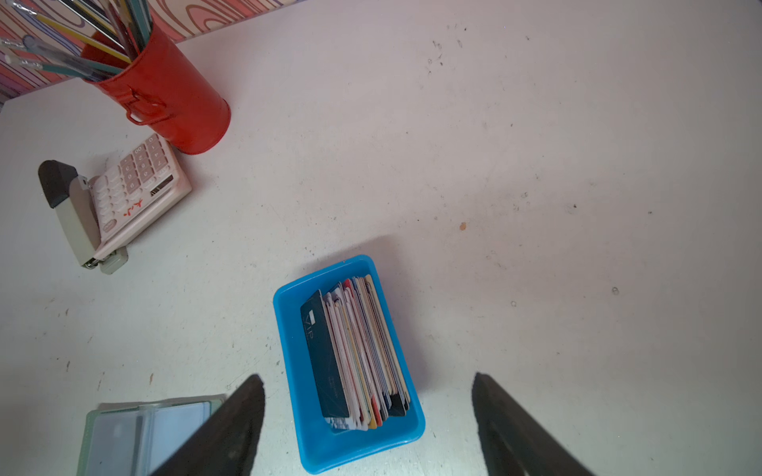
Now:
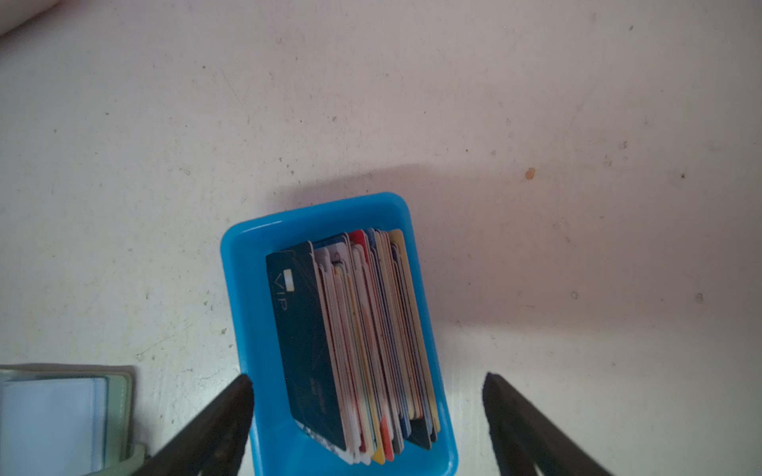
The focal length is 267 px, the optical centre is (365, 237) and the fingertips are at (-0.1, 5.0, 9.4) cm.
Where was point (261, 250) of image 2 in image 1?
[297, 303]
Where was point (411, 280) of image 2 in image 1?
[379, 303]
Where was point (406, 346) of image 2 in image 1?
[381, 345]
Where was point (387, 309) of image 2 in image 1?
[367, 323]
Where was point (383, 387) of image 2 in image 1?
[370, 374]
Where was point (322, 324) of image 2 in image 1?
[329, 339]
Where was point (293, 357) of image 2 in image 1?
[319, 369]
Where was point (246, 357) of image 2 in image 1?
[290, 373]
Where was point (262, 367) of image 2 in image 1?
[300, 380]
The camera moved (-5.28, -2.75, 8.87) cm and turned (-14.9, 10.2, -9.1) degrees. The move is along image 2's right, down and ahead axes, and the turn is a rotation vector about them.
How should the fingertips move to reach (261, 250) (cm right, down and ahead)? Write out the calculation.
In image 1: (297, 303)
Lens distortion: small, but non-square pixels can throw off triangulation
Depth ≈ 14.7 cm
Right of the camera = (x - centre x) · depth / focal length = (261 - 365) · 14.7 / 267 = -5.7 cm
Down from the camera = (y - centre y) · depth / focal length = (250 - 237) · 14.7 / 267 = 0.7 cm
From the fingertips = (right, down, depth) - fingertips = (-5.7, 0.7, 14.7) - (-0.1, 5.0, 9.4) = (-5.6, -4.3, 5.3) cm
Between the fingers? no
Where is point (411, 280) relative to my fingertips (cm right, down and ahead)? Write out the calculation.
In image 1: (379, 303)
Lens distortion: small
Corrected for the turn = (379, 303) rotated by (14.9, -10.2, 9.1) degrees = (327, 230)
Parallax in x = 327 - 411 = -84 px
Pixels from centre = 327 - 365 = -38 px
Depth = (focal length · move right - pixels from centre · move ahead) / parallax = (267 · (-5.28) - (-38) · 8.87) / (-84) = (-1409.76 - (-337.06)) / (-84) = -1072.7 / (-84) = 12.8 cm
Right of the camera = (x - centre x) · depth / focal length = (411 - 365) · 12.8 / 267 = 2.2 cm
Down from the camera = (y - centre y) · depth / focal length = (280 - 237) · 12.8 / 267 = 2.1 cm
From the fingertips = (right, down, depth) - fingertips = (2.2, 2.1, 12.8) - (-0.1, 5.0, 9.4) = (2.3, -2.9, 3.4) cm
Between the fingers? no
